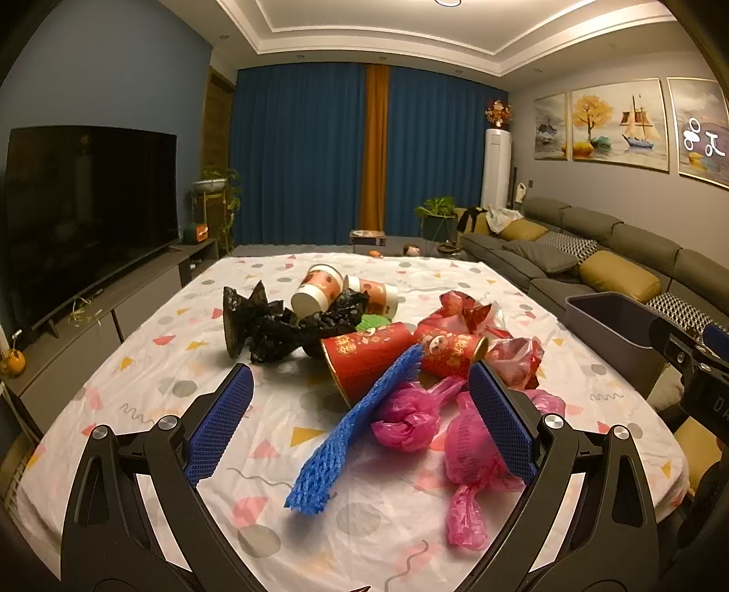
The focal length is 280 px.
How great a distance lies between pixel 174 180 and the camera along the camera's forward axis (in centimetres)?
163.7

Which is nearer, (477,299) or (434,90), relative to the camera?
(477,299)

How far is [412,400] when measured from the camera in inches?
8.99

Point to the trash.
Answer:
[392, 355]

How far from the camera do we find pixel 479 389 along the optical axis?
0.100 meters

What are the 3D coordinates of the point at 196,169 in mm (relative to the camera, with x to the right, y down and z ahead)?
(-1628, -1191, 2204)

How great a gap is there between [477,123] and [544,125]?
98.9 centimetres

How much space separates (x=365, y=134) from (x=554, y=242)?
8.149 feet

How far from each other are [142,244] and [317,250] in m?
2.126

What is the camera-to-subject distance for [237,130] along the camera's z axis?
9.484 ft

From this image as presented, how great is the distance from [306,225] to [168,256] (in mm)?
2037

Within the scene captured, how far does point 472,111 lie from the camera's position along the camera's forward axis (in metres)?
2.976

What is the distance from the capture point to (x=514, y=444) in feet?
0.221

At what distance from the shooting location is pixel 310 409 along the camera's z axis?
27.0cm

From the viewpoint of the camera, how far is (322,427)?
248mm

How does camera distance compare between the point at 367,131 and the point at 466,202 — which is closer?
the point at 367,131

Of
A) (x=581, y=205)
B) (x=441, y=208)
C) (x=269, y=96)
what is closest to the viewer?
(x=441, y=208)

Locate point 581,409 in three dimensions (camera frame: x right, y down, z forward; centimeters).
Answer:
(27.8, 15.1, 24.5)
